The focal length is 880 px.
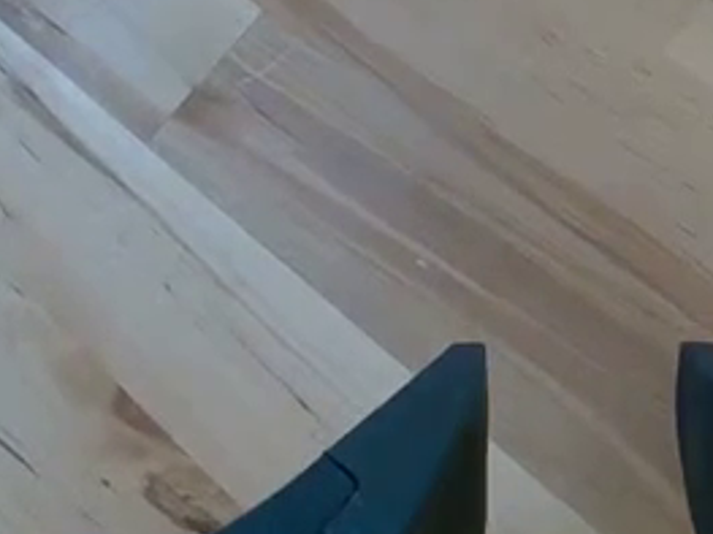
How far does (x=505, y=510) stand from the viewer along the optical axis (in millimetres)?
175

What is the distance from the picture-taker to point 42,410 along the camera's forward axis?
217 mm

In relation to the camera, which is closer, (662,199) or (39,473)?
(662,199)

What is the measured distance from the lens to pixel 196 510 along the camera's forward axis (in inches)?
7.79

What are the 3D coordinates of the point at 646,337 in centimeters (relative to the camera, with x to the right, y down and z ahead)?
(5.9, 1.4, 17.3)

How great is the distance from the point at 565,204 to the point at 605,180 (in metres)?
0.010

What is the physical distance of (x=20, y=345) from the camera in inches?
8.81

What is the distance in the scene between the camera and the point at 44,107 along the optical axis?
240 mm

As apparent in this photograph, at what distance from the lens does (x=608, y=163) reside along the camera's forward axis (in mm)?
185

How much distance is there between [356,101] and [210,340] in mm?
64

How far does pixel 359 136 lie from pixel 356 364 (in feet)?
0.174

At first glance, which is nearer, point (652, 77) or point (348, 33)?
point (652, 77)

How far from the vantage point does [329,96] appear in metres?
0.213

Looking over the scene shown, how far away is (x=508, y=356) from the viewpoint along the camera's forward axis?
0.182m

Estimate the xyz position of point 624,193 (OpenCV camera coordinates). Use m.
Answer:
(0.058, -0.016, 0.182)

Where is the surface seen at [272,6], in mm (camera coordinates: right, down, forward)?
(-20, -65, 225)

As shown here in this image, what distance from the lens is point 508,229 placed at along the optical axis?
0.189 m

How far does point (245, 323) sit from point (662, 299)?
0.092 meters

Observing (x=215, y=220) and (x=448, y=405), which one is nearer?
(x=448, y=405)

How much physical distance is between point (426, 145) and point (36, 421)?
0.357 ft

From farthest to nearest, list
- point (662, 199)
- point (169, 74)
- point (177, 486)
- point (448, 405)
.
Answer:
1. point (169, 74)
2. point (177, 486)
3. point (662, 199)
4. point (448, 405)

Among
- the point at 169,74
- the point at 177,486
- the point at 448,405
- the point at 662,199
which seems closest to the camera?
the point at 448,405
